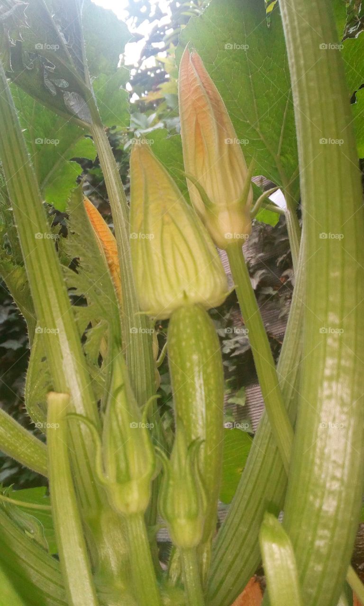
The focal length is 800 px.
To pick up the young zucchini at 198,394, how wide is it across? Round it. approximately 1 inch
Determine whether the zucchini flower bud at 213,156 is wider than 2 inches. Write 1 for yes and 0 for no. 0
Estimate the true distance between the young zucchini at 198,394 and the green stem at 130,300. Round it. approximately 3 inches
Checking: how far is the zucchini flower bud at 213,156 from my camera right now? Round it. approximately 16 inches
How long does the zucchini flower bud at 213,156 measure from end to end? Round it. approximately 4 inches
depth of the green stem at 130,300
Round it. approximately 17 inches
